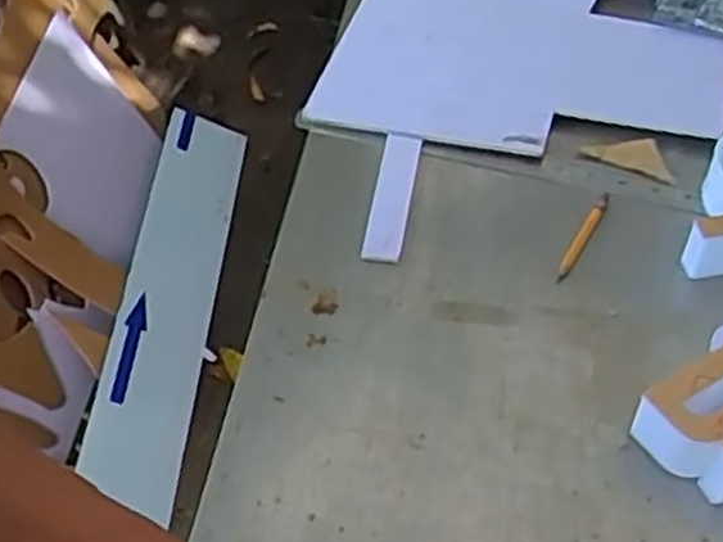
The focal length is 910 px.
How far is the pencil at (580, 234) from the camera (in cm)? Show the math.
Opposite edges: (607, 195), (557, 281)
Physical size across the line of sight ≈ 7.4 cm
Apparent size = √((607 - 557)² + (281 - 195)²) = 99 px
Distance = focal length · physical size / apparent size = 910 · 7.4 / 99 = 68.0 cm
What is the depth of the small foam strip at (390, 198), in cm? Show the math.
Opposite edges: (405, 136), (378, 263)
Physical size across the line of sight ≈ 9.9 cm
Apparent size = √((405 - 378)² + (263 - 136)²) = 130 px
Distance = focal length · physical size / apparent size = 910 · 9.9 / 130 = 69.3 cm
